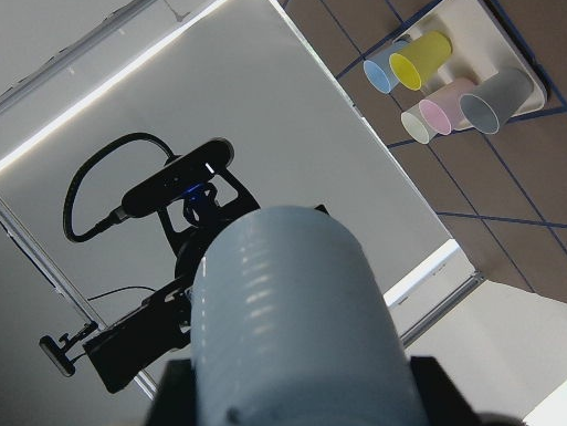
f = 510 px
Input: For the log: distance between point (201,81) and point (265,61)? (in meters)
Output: Around 0.344 meters, point to point.
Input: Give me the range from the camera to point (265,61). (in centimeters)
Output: Close to 260.2 centimeters.
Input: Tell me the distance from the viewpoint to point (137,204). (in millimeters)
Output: 362 millimeters, roughly.
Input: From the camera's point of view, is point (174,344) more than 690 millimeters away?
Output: No.
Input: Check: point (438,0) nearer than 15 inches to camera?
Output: No.
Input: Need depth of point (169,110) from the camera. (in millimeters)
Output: The camera is 2527 millimeters from point (169,110).
